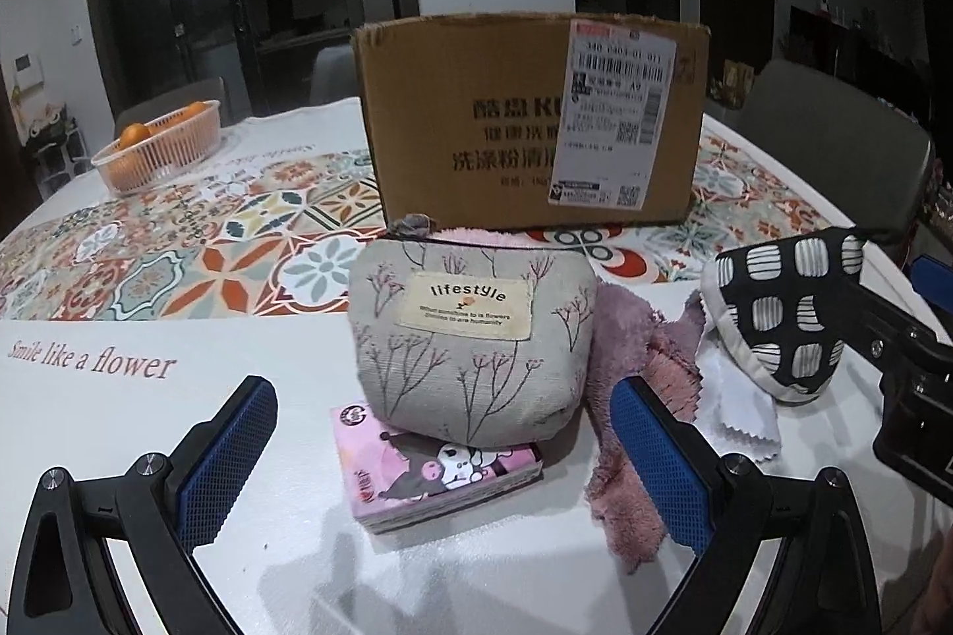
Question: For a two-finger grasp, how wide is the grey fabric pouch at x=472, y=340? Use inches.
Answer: 3.1 inches

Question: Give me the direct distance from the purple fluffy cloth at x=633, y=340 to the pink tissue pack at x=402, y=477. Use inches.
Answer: 4.2 inches

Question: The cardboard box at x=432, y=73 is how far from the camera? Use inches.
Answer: 8.6 inches

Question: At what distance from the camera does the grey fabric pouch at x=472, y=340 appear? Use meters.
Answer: 0.133 meters

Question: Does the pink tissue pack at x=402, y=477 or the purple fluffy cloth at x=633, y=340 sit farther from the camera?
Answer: the purple fluffy cloth

